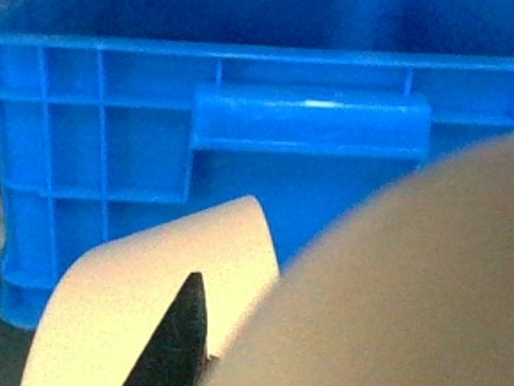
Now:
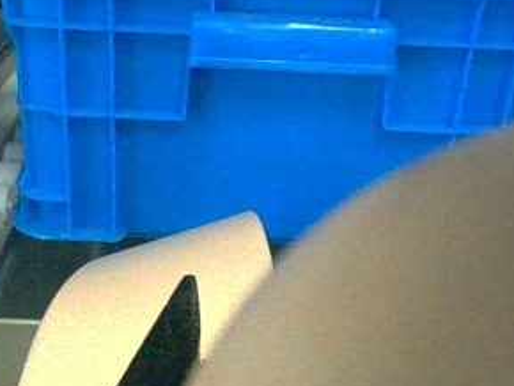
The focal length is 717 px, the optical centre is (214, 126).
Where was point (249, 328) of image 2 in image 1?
on the gripper
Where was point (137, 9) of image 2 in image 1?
[132, 81]
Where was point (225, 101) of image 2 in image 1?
[234, 182]
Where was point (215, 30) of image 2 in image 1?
[222, 108]
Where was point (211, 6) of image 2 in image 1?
[217, 78]
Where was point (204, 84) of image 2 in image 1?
[209, 163]
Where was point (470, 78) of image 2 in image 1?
hidden
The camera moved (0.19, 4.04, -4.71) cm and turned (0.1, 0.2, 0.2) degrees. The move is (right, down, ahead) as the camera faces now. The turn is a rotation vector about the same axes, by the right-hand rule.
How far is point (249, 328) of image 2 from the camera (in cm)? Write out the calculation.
Match in image 1: it moves with the camera, so can't triangulate
Estimated depth ≈ 6.8 cm
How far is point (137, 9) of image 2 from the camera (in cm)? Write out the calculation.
Match in image 1: (132, 81)
Lens distortion: small
With the camera's turn undone = (132, 81) rotated by (-0.1, -0.2, -0.2) degrees = (129, 83)
Parallax in y = 83 - 9 = 74 px
Pixels from centre = 83 - 126 = -43 px
Depth = (focal length · move down - pixels from centre · move ahead) / parallax = (717 · 4.04 - (-43) · (-4.71)) / 74 = (2896.68 - 202.53) / 74 = 2694.15 / 74 = 36.4 cm
